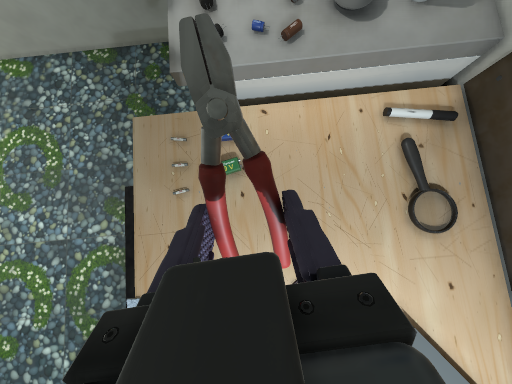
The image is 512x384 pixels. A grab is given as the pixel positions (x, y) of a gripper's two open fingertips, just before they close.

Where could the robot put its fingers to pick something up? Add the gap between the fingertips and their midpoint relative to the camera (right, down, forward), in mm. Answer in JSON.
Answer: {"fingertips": [[417, 107], [417, 124]], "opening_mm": 37, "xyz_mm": [327, -154, 415]}

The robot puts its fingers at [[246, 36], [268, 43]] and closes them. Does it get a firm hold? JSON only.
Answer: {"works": false, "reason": "misses"}

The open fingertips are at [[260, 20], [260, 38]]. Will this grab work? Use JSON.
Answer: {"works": true}

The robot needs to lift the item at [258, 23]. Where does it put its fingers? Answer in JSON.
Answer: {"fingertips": [[260, 19], [260, 40]]}

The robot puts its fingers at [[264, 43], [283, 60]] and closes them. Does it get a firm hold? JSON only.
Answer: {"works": false, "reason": "misses"}

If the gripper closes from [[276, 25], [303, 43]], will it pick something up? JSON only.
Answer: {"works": true}

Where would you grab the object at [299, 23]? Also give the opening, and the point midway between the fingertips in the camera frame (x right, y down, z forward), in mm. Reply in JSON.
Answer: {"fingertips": [[283, 28], [296, 42]], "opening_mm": 36, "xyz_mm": [60, -273, 358]}

